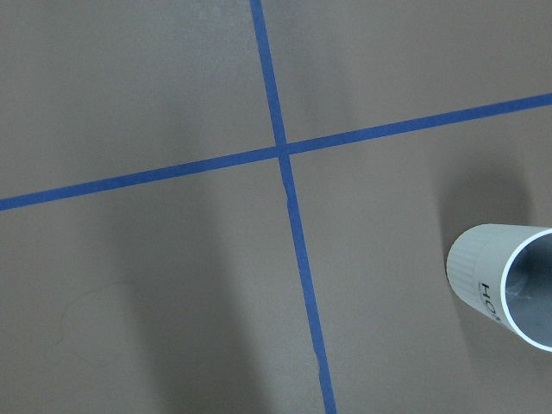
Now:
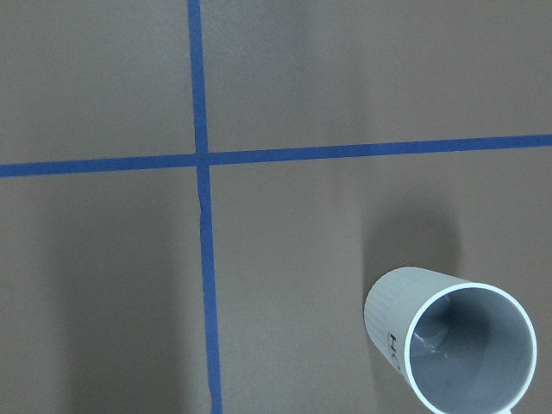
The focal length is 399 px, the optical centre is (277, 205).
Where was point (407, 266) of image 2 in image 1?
[482, 223]
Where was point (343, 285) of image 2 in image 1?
[424, 248]
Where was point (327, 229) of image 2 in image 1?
[403, 199]
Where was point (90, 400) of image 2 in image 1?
[213, 373]
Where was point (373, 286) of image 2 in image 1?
[452, 246]
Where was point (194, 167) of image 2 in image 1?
[276, 158]
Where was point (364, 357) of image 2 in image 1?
[451, 311]
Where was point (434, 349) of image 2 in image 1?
[517, 296]
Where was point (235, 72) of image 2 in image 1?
[301, 67]
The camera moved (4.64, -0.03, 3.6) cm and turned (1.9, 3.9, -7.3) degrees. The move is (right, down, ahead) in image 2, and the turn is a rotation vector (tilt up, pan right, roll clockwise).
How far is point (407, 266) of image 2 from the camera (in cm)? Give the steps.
In image 1: (482, 223)
Lens distortion: small
Without the rotation = (482, 223) rotated by (-1.9, -3.9, 7.3) degrees = (445, 259)
Shift in x = 445 - 407 = 38 px
Pixels from centre = 445 - 277 = 168 px
Depth = (focal length * move right - pixels from centre * move ahead) / shift = (399 * 4.64 - 168 * 3.6) / 38 = (1851.36 - 604.8) / 38 = 1246.56 / 38 = 32.8 cm
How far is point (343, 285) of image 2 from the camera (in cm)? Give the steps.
In image 1: (424, 248)
Lens distortion: small
Without the rotation = (424, 248) rotated by (-1.9, -3.9, 7.3) degrees = (387, 277)
Shift in x = 387 - 343 = 44 px
Pixels from centre = 387 - 277 = 110 px
Depth = (focal length * move right - pixels from centre * move ahead) / shift = (399 * 4.64 - 110 * 3.6) / 44 = (1851.36 - 396) / 44 = 1455.36 / 44 = 33.1 cm
